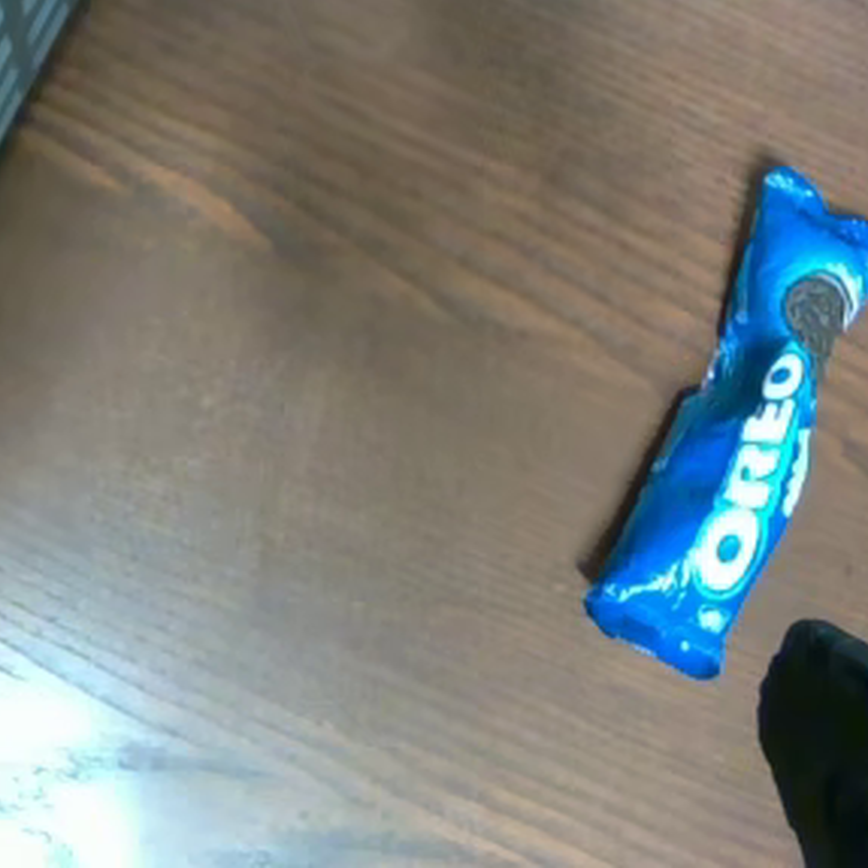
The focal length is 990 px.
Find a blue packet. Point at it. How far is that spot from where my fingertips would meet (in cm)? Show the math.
Where the fingertips would meet: at (280, 673), depth ≈ 9.5 cm
Blue packet: at (730, 470), depth ≈ 34.3 cm
Ahead = object depth − fingertip depth = 34.3 − 9.5 = 24.8 cm
Right of the fingertips ≈ 15.5 cm
Down from the fingertips ≈ 1.7 cm
Total distance = √(ahead² + right² + down²) = √(24.8² + 15.5² + 1.7²) = 29.3 cm
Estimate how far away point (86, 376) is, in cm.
36.6
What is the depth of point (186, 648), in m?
0.36
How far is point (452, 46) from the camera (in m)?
0.40
